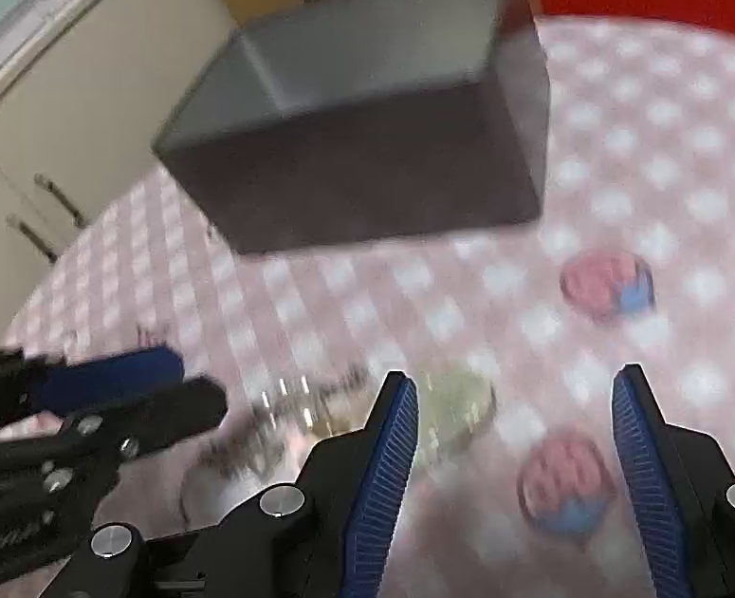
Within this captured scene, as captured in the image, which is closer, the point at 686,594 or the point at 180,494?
the point at 686,594

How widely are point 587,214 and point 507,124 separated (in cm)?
4.9

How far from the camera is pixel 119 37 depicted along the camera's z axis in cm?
79.4

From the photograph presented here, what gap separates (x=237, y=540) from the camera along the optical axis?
76mm

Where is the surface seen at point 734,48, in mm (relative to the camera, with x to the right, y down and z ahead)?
(162, -114, 210)

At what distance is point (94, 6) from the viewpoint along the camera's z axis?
2.446 ft

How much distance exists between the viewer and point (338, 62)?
19.8 cm

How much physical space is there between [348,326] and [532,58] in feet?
0.410

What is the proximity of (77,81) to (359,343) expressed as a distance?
0.765 m

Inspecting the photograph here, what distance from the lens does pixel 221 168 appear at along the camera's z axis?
8.56 inches

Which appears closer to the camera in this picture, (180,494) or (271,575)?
(271,575)

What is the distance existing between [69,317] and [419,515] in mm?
247

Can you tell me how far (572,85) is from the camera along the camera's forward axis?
0.239 m

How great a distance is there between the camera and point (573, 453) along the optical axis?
0.499 feet

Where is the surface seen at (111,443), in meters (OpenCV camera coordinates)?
(-0.073, 0.040, 0.150)

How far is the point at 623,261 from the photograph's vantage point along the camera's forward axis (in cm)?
17.9

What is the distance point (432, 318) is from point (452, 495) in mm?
63

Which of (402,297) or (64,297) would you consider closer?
(402,297)

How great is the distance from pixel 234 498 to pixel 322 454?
0.112m

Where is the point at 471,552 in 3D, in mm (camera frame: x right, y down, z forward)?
(25, 70, 149)

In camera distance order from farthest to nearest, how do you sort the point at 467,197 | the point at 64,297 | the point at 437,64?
the point at 64,297, the point at 467,197, the point at 437,64

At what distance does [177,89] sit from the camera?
0.909 meters

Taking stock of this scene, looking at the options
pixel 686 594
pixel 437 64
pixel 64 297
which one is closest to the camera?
pixel 686 594
